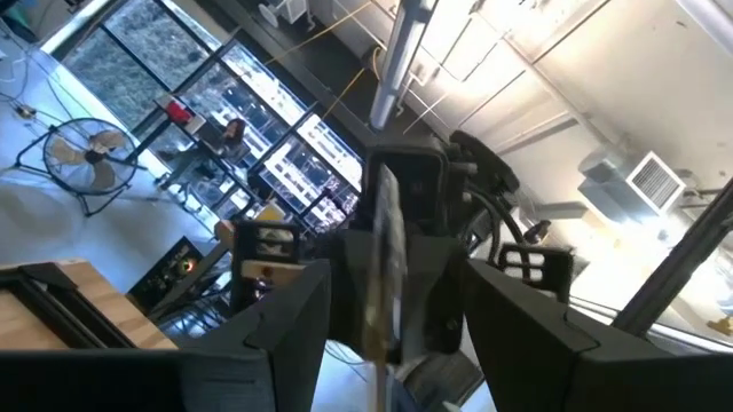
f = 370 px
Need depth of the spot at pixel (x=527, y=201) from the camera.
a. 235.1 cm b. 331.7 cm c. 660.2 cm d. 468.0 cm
d.
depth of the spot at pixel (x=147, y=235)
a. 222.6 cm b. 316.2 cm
b.
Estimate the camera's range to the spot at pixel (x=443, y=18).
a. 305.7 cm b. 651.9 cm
a.
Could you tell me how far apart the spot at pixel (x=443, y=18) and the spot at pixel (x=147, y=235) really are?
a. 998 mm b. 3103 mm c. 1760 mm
b.
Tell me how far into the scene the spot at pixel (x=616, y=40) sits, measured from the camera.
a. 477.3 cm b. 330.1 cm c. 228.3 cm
c.
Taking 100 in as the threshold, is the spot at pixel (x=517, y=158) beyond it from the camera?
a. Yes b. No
a.
